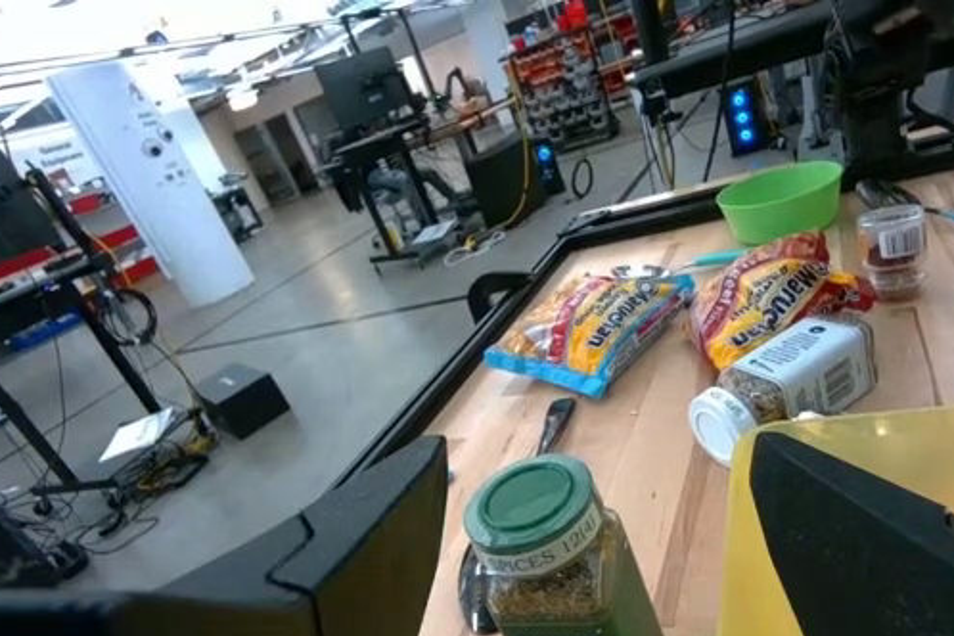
**Which direction would be a mistaken instruction for sliding from the green-lidded jar at (569, 604) over to the spice jar at (809, 372) in this image, left or right?**
Left

**Does the green-lidded jar at (569, 604) miss out on being the less distant of it and the spice jar at (809, 372) from the lens?**
No

**If the spice jar at (809, 372) tows the packet at (590, 326) behind it, which way is the pair heading in the image, right or left?**
Right

**Which of the spice jar at (809, 372) or the green-lidded jar at (569, 604) could the wrist camera touch with a shorter straight move?**
The green-lidded jar

